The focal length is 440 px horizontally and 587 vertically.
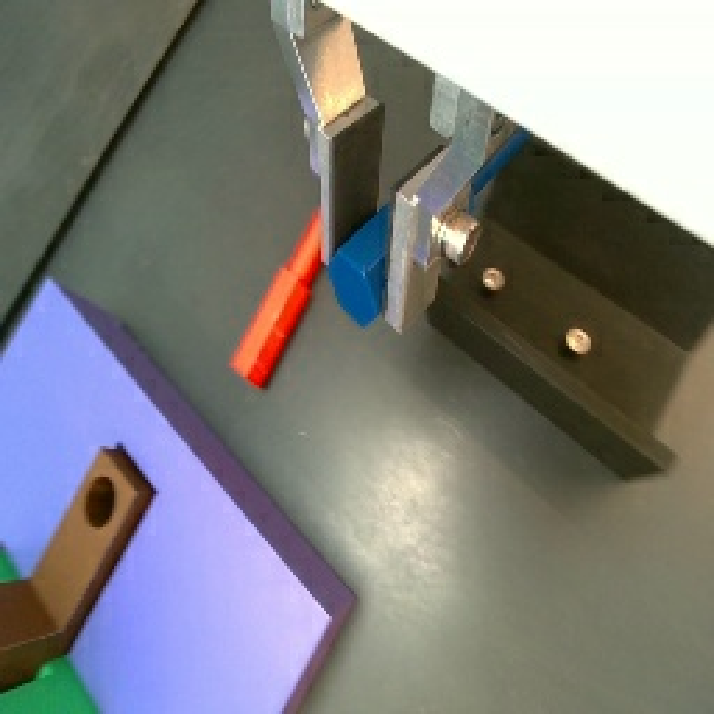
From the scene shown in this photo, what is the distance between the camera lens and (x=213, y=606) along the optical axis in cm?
20.2

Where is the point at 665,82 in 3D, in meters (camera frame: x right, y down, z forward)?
(0.041, -0.027, 0.056)

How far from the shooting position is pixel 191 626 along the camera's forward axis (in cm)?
20.3

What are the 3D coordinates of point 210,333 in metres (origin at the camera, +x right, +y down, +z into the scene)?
(-0.093, -0.014, 0.294)

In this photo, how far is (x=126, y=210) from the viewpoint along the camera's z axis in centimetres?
33.5

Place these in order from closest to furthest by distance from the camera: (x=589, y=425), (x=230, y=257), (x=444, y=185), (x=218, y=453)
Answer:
(x=444, y=185) < (x=589, y=425) < (x=218, y=453) < (x=230, y=257)

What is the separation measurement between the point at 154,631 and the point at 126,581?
0.025 m

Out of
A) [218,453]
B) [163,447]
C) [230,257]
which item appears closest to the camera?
[163,447]

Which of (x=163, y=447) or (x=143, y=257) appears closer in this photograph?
(x=163, y=447)

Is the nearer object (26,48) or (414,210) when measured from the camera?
(414,210)

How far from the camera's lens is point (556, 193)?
0.227 metres

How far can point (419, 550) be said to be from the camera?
0.235 m

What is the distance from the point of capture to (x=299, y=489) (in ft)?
0.848

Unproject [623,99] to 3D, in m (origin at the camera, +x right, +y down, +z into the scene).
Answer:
(0.038, -0.027, 0.060)

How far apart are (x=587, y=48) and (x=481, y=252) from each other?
0.197m

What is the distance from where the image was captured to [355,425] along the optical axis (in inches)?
10.14

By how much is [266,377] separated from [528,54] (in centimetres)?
22.7

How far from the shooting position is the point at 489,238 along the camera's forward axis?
9.94 inches

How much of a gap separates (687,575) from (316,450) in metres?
0.191

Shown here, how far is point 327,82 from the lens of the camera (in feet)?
0.422

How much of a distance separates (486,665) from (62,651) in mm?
211

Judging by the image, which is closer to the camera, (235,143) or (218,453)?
(218,453)

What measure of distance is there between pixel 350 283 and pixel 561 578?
0.530ft
